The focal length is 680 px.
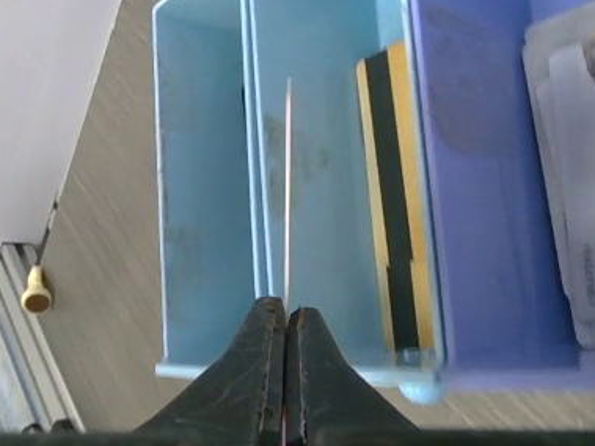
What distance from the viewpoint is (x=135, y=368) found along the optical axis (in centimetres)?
46.0

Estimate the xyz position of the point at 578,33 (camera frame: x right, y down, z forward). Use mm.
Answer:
(88, -59, 213)

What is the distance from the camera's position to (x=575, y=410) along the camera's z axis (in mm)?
228

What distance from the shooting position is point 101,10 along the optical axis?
1.856ft

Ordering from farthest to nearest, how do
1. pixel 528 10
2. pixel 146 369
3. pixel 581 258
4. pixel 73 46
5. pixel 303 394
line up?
pixel 73 46 > pixel 146 369 > pixel 528 10 > pixel 581 258 > pixel 303 394

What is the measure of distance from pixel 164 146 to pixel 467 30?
0.151 meters

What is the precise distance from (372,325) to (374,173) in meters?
0.061

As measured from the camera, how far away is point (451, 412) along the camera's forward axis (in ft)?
0.876

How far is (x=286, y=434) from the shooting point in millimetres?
77

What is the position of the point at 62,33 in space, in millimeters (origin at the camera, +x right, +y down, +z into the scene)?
(-194, -155, 562)

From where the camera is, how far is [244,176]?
1.061ft

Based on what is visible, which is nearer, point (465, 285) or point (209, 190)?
point (465, 285)

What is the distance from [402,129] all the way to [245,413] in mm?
194

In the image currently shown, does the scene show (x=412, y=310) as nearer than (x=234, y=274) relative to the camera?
Yes

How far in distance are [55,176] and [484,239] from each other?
53.4 cm

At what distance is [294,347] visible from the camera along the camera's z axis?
110mm

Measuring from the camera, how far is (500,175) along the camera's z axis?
0.208 m

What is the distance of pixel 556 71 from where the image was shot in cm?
21.6

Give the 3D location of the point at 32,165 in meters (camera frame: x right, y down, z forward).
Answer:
(-0.243, -0.052, 0.624)

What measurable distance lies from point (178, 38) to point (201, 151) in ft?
0.175

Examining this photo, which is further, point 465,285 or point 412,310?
point 412,310

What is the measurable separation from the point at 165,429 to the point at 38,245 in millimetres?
653

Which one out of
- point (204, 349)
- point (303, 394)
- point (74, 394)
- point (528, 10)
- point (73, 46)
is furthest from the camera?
point (73, 46)
